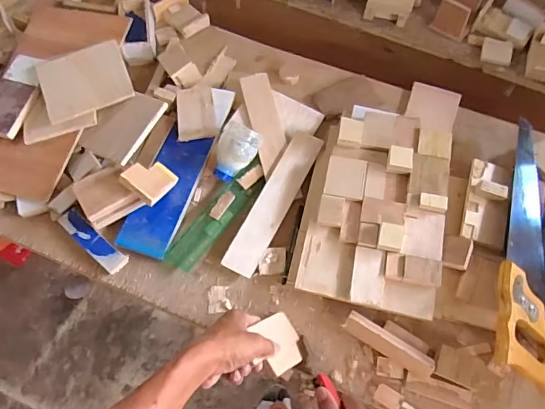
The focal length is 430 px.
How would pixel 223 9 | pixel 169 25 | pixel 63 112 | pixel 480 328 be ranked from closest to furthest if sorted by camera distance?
1. pixel 480 328
2. pixel 63 112
3. pixel 169 25
4. pixel 223 9

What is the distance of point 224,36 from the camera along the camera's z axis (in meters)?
0.824

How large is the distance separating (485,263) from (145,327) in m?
1.061

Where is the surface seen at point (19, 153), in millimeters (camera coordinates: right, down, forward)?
(-411, -84, 694)

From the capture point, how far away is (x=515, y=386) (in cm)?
57.4

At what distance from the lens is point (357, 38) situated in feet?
3.092

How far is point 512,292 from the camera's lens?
0.566 m

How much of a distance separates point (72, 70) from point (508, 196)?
0.717 meters

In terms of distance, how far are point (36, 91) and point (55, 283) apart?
912mm

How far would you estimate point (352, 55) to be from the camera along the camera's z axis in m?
0.965

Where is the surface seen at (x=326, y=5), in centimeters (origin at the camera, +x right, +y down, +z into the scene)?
(10.7, -39.6, 84.8)

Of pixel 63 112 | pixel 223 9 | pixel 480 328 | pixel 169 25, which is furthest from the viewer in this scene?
pixel 223 9

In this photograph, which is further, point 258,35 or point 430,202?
point 258,35

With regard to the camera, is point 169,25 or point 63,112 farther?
point 169,25

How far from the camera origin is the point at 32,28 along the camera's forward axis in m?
0.797

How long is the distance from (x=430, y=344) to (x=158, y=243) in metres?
0.422

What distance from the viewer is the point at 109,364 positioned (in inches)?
51.40

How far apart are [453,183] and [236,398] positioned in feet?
3.025

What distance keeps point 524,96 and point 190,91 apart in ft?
2.167

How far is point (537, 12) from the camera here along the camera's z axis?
77.8 centimetres

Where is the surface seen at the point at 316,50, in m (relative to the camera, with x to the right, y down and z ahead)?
(0.102, -0.357, 0.987)

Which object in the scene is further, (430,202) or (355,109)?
(355,109)

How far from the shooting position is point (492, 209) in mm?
634
